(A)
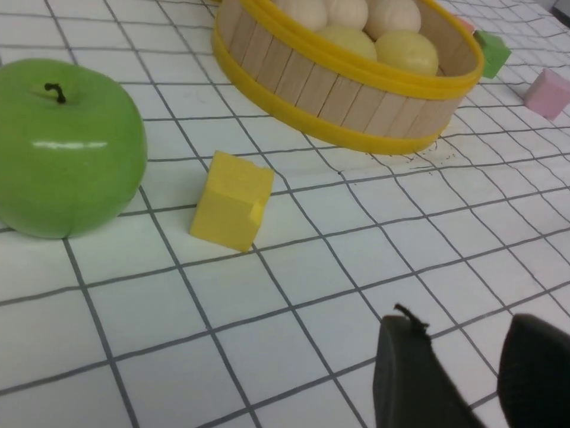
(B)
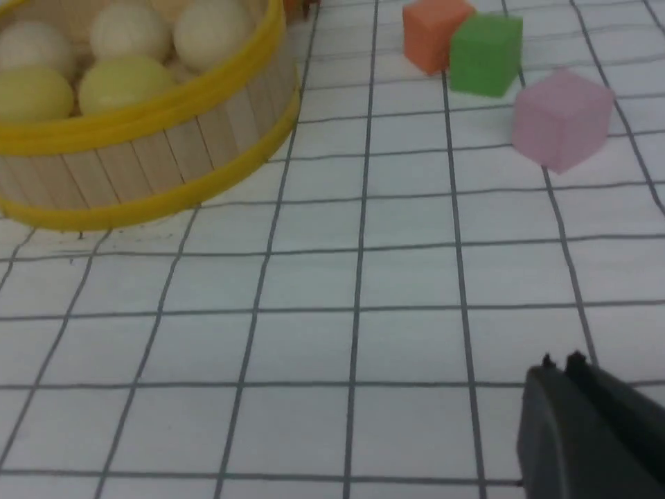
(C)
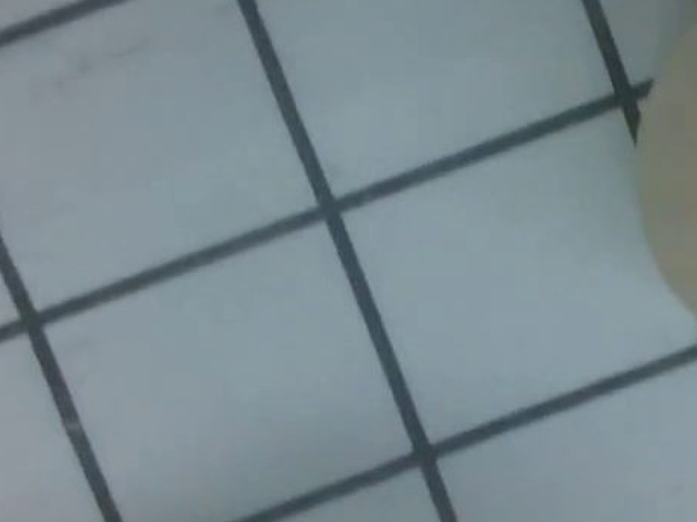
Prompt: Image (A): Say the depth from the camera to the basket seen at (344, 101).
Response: 0.371m

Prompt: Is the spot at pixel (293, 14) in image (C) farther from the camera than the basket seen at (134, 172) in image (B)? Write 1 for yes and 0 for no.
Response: 0

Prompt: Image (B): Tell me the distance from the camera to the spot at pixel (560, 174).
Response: 0.328m

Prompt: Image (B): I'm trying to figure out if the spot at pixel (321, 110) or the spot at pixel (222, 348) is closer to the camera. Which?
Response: the spot at pixel (222, 348)

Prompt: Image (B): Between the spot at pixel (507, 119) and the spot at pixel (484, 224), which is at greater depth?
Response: the spot at pixel (507, 119)

